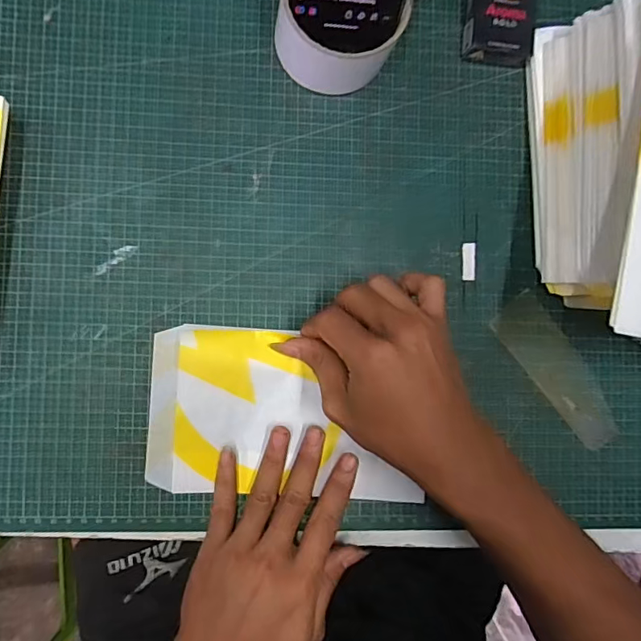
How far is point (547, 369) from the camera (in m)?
0.35
